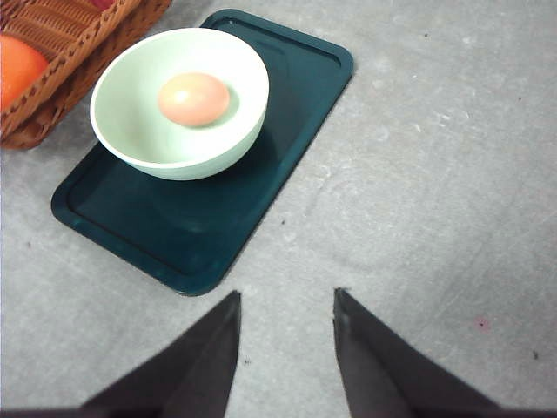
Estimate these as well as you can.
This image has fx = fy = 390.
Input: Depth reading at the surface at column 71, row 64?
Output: about 321 millimetres
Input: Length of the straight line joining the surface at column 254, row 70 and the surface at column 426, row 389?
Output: about 278 millimetres
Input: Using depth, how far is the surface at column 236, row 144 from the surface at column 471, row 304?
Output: about 201 millimetres
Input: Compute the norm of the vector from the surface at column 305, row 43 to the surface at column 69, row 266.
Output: about 287 millimetres
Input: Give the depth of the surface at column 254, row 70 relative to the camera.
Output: about 307 millimetres
